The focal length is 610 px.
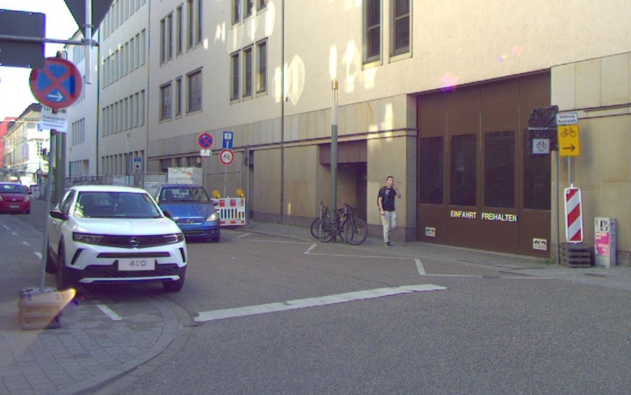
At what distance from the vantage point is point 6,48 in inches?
248

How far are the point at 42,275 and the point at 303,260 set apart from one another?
4575 mm

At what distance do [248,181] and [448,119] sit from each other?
12643mm

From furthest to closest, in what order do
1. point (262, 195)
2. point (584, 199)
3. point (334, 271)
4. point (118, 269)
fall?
point (262, 195), point (584, 199), point (334, 271), point (118, 269)

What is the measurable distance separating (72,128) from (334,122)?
5082cm

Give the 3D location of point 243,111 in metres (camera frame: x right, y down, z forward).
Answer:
(-3.26, -3.70, 26.88)

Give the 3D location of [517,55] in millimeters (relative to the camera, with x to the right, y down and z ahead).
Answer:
(4643, -3148, 14115)

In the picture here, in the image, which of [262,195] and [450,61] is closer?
[450,61]

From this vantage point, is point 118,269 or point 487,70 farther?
point 487,70

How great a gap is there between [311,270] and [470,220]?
22.8 feet

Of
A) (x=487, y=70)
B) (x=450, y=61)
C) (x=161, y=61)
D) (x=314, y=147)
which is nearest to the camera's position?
(x=487, y=70)

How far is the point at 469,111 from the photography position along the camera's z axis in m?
16.1

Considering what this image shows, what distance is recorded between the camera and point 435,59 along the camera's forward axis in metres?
16.5

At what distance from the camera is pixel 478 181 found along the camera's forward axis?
52.1 ft

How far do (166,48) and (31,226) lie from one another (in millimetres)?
19221

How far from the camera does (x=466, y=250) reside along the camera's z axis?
47.1ft

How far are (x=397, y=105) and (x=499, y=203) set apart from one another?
4261 mm

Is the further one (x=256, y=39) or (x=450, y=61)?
(x=256, y=39)

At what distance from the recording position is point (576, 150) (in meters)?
12.7

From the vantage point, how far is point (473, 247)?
49.5 ft

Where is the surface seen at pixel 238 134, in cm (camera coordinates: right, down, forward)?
(-351, -274, 2731)

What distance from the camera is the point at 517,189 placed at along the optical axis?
48.5 ft

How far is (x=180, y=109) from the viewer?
112ft
